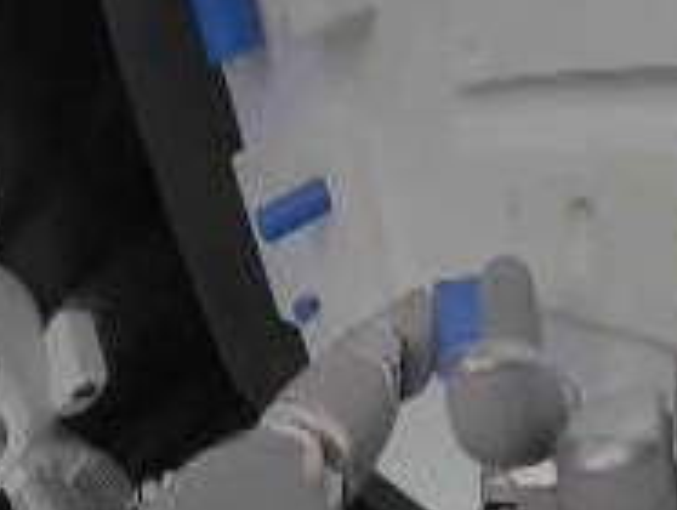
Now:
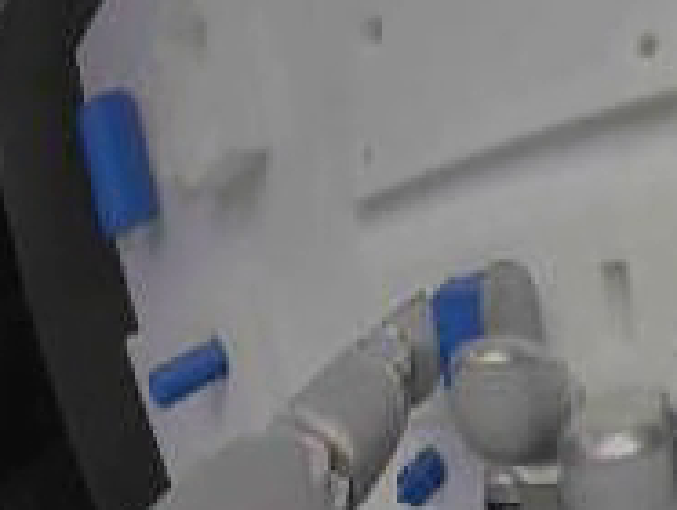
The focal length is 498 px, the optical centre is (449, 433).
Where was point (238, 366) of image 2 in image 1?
[343, 210]
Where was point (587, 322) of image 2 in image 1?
[666, 261]
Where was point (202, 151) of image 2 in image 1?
[307, 2]
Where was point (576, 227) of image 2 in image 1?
[668, 172]
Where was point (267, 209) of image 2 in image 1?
[373, 66]
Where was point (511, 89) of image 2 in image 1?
[620, 19]
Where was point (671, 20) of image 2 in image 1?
out of view
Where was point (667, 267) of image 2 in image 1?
out of view
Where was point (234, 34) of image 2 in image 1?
out of view
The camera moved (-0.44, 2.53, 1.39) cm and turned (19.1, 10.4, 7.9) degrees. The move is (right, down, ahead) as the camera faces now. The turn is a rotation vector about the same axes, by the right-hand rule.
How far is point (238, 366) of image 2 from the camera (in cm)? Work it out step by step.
Same point in image 1: (343, 210)
Lens distortion: too large to triangulate
Depth: about 21.9 cm
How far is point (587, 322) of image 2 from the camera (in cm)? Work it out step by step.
Same point in image 1: (666, 261)
Lens distortion: too large to triangulate
Depth: about 13.2 cm
